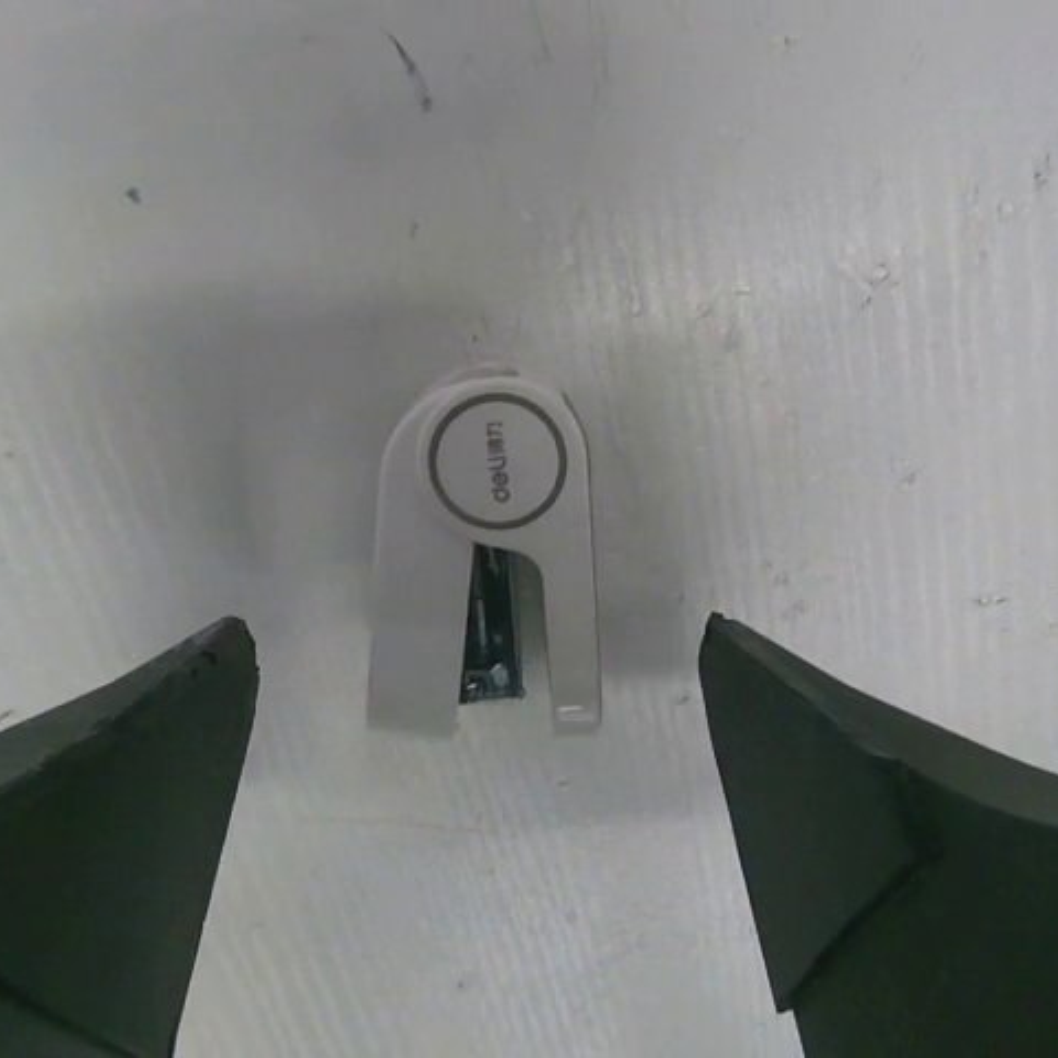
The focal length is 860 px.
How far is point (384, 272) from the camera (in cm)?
14.7
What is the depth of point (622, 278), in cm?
14.8
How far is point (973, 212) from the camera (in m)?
0.145
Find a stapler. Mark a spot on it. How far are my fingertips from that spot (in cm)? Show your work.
Where the fingertips would meet: at (479, 637), depth ≈ 14.9 cm
Stapler: at (481, 486), depth ≈ 13.1 cm
Ahead = object depth - fingertip depth = 13.1 - 14.9 = -1.8 cm
Right of the fingertips ≈ 0.0 cm
Down from the fingertips ≈ -2.5 cm
Total distance = √(ahead² + right² + down²) = √((-1.8)² + 0.0² + (-2.5)²) = 3.1 cm
